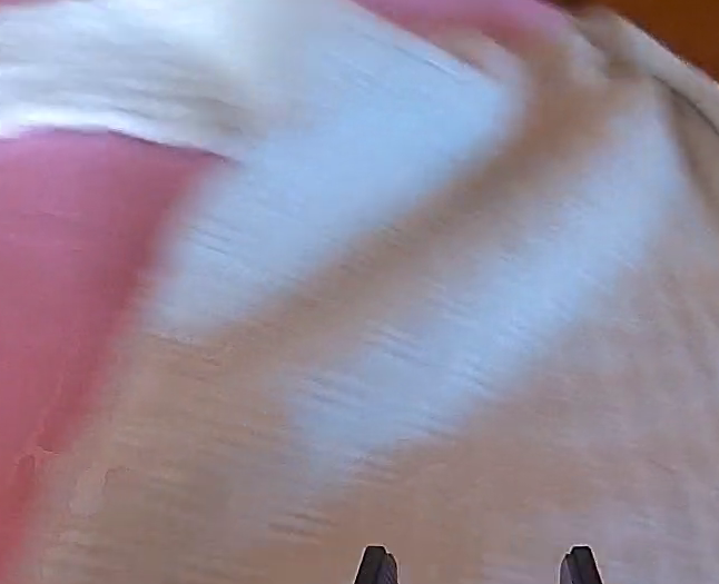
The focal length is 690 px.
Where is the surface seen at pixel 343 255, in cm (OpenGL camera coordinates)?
(-0.6, 1.3, -23.4)

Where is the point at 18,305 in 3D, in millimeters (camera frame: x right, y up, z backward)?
(-110, -1, -200)

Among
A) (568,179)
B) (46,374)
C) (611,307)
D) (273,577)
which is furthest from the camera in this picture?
(568,179)

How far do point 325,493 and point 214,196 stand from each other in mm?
121

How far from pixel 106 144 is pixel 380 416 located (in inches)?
6.29

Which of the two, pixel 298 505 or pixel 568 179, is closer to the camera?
pixel 298 505

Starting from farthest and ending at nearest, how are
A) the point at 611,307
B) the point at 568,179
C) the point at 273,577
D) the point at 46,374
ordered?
the point at 568,179
the point at 611,307
the point at 46,374
the point at 273,577

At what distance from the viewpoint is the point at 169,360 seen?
194 mm

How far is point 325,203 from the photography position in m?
0.251

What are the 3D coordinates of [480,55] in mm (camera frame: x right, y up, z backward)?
(59, 127, -345)

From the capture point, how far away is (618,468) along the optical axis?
19.2 centimetres

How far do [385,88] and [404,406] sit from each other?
16.7 centimetres

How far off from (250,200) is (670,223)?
0.599 feet

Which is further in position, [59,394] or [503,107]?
[503,107]

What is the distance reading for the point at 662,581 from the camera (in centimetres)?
16.7

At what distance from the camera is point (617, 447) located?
0.651 ft

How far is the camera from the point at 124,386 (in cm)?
18.6

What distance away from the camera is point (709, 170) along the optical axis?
327 mm

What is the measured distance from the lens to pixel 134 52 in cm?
29.4

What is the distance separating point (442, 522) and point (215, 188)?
0.145 metres

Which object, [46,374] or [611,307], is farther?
[611,307]

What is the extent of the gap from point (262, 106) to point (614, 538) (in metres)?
0.215

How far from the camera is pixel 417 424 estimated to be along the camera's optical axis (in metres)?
0.192
